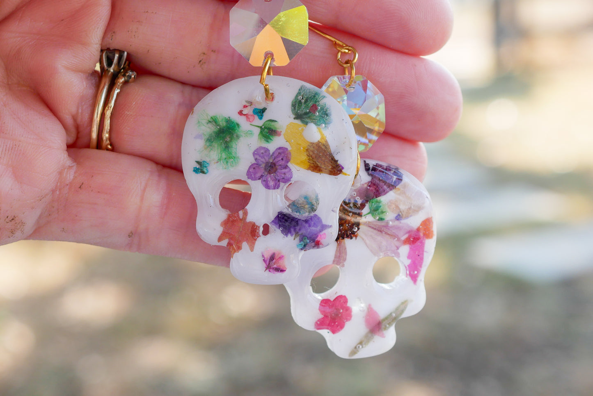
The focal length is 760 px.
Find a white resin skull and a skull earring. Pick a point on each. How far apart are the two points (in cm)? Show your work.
White resin skull: pixel (274, 171), depth ≈ 14.4 cm
Skull earring: pixel (367, 239), depth ≈ 15.4 cm
Gap across the image ≈ 2.3 cm
Depth gap = 15.4 - 14.4 = 1.0 cm
Straight-line distance = √(gap across the image² + depth gap²) = √(2.3² + 1.0²) = 2.5 cm
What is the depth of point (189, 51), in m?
0.16
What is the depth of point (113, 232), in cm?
16.1
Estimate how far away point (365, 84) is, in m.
0.15
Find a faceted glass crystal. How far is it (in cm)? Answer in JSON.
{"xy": [360, 106], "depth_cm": 15.5}
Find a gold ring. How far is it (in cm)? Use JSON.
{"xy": [108, 82], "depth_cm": 15.7}
